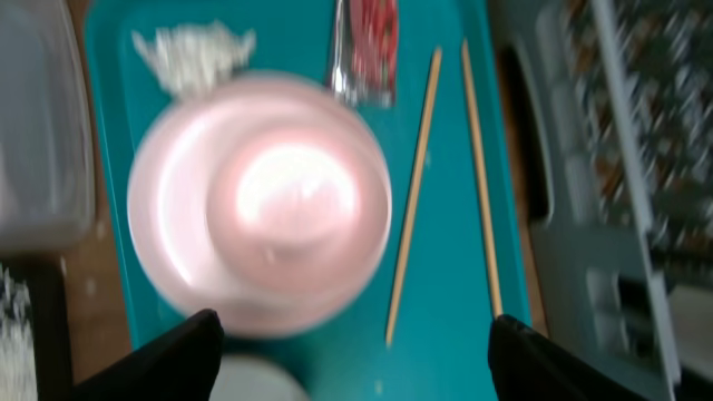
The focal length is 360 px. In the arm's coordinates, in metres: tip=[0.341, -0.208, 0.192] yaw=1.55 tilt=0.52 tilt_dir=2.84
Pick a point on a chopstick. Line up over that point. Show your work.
Chopstick: pixel (427, 115)
Going straight down, the gripper lands at: (317, 256)
Error right in the picture ≈ 0.089 m
Error up in the picture ≈ 0.115 m
Picture right, in the arm's axes = (cos(yaw), sin(yaw)) = (cos(1.55), sin(1.55)) = (0.021, 1.000)
Picture up, in the arm's axes = (-sin(yaw), cos(yaw)) = (-1.000, 0.021)
Move = error right × picture right + error up × picture up = 0.089 × (0.021, 1.000) + 0.115 × (-1.000, 0.021) = (-0.113, 0.091) m
New position = tip + move = (0.341, -0.208) + (-0.113, 0.091) = (0.228, -0.117) m
Distance to move = √((-0.113)² + 0.091²) = 0.145 m
Lined up before the move (within 0.02 m)? 0.145 ≥ 0.02, so no
